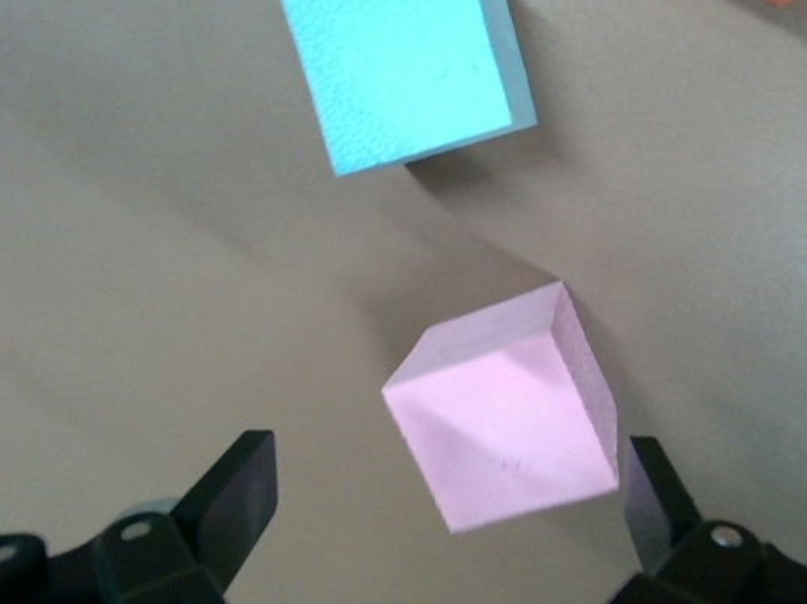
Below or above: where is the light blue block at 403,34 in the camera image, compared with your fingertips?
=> In the camera image, the light blue block at 403,34 is above the fingertips.
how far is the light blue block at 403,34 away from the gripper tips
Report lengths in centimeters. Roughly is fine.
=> About 12 cm from the light blue block at 403,34.
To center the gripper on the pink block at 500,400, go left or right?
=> Going by the photo, right.
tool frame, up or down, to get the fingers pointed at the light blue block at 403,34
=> To aim directly at the light blue block at 403,34, the end effector must shift, in its own frame, up.
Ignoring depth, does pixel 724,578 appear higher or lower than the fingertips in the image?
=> Pixel 724,578 is lower in the image.
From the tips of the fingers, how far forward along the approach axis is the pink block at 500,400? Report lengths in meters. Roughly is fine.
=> Close to 0.03 m.
